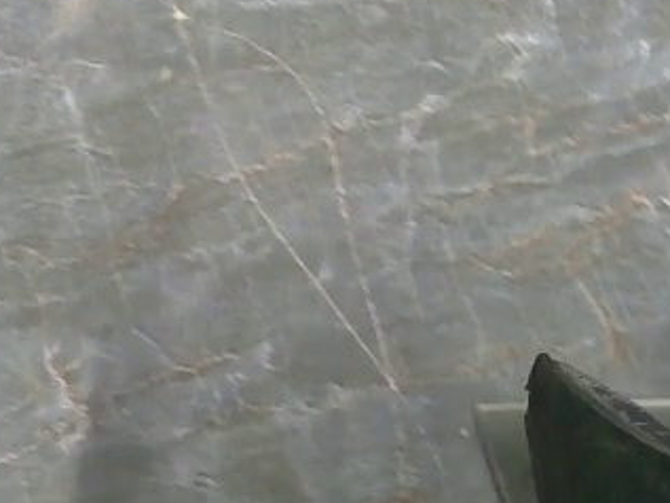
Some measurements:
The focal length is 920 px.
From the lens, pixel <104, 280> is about 20.6 centimetres away.
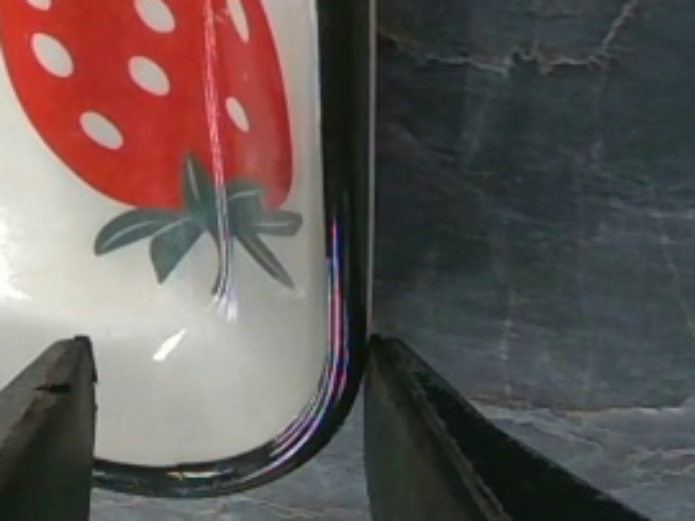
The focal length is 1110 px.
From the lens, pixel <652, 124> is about 13.2 centimetres away.
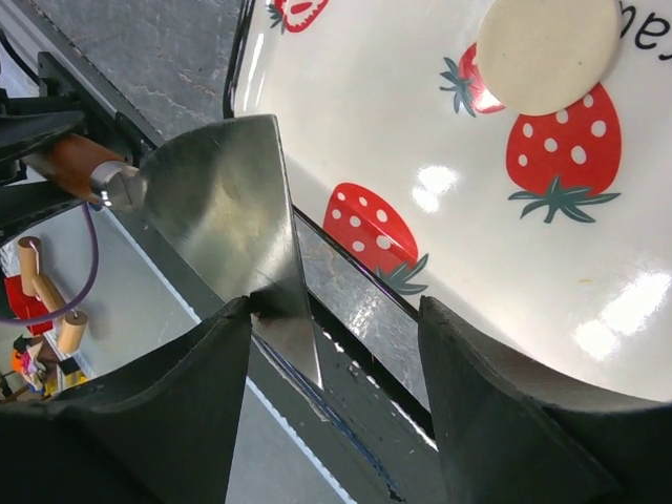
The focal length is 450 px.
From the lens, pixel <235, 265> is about 14.5 centimetres away.
